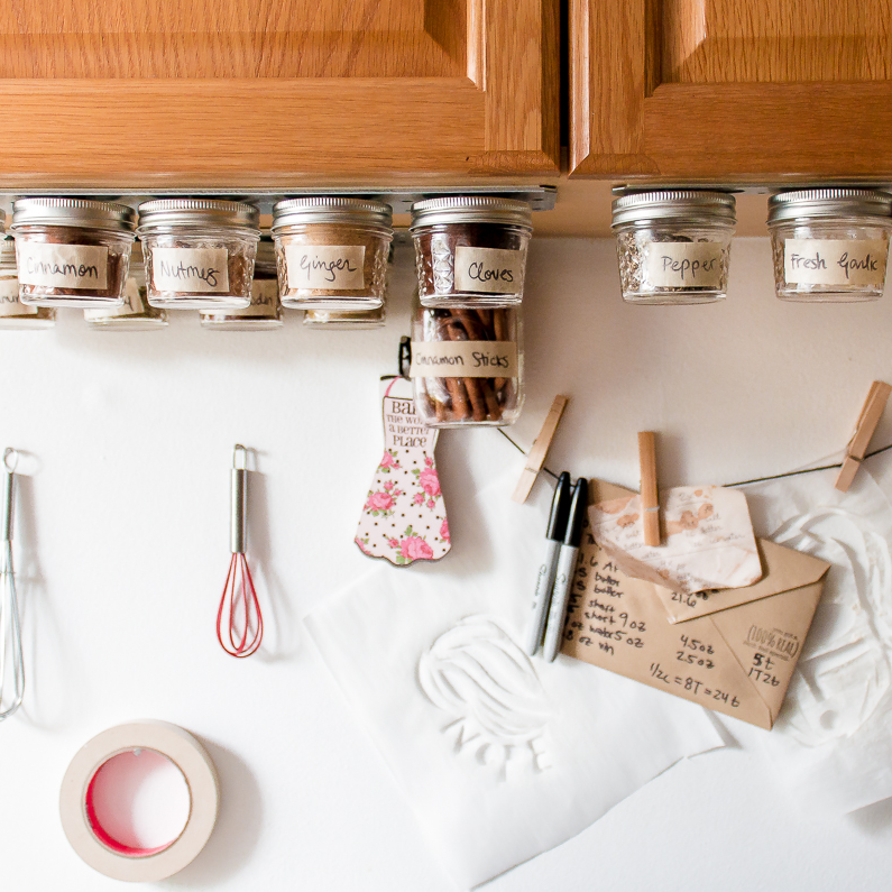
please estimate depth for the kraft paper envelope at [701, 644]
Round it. About 0.82 m from the camera.
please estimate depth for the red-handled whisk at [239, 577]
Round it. About 0.85 m from the camera.
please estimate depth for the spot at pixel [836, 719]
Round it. About 0.83 m from the camera.
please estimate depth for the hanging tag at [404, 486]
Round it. About 0.83 m from the camera.
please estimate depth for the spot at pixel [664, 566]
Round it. About 0.83 m from the camera.
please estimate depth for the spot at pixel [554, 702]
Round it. About 0.84 m from the camera.
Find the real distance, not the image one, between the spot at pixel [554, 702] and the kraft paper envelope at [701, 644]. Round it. Estimated: 0.11 m.
